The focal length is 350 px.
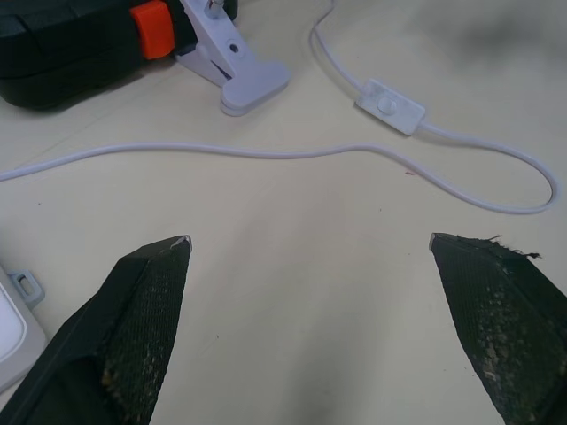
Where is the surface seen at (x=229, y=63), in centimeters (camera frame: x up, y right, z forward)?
(12.5, -4.5, 29.0)

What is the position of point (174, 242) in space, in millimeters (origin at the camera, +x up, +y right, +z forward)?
(-8, -29, 94)

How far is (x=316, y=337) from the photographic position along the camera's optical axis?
18.9cm

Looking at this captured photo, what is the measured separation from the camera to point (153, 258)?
0.077 m

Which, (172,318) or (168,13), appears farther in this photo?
(168,13)

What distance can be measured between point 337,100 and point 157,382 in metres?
0.281

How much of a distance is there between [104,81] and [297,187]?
191mm

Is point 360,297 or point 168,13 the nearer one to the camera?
point 360,297

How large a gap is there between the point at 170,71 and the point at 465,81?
284 millimetres

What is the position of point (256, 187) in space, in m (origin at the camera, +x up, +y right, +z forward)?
(0.019, -0.019, 0.247)

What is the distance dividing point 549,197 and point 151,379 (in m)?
0.299

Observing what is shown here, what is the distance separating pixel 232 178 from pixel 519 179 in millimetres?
220

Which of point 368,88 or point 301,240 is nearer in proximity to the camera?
point 301,240

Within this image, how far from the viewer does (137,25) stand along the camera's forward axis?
0.916ft

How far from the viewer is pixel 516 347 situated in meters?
0.067

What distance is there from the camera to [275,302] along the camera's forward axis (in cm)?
19.8

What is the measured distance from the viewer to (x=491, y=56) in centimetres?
37.4

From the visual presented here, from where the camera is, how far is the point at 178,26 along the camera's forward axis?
0.990ft

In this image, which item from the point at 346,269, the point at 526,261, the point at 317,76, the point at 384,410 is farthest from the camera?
the point at 317,76

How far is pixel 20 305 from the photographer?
0.585ft

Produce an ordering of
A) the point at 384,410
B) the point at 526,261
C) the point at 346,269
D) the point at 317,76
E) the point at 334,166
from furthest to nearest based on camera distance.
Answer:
the point at 317,76 → the point at 334,166 → the point at 346,269 → the point at 384,410 → the point at 526,261

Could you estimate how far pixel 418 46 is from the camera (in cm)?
37.3

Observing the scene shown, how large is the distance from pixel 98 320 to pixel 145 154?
21.9 centimetres
